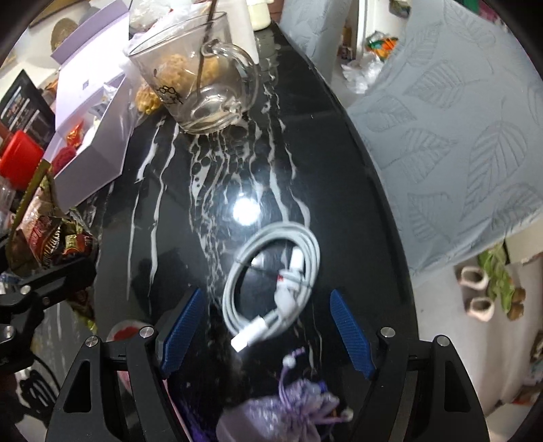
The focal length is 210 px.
What depth does the camera see the point at (278, 316) at, in cm? Just the number. Answer: 11.4
Give an estimate of the distance between the point at (278, 316) and the point at (390, 146). (in cm) Just the number. Answer: 37.6
Quick check: how far is the point at (321, 367) from the point at (335, 293), in cm? Just the number. Answer: 5.0
Please report the distance between the lens and the point at (335, 293). (in cm) Just the number. Answer: 10.9
The point at (390, 146) and the point at (211, 199): which is further from the camera? Answer: point at (390, 146)
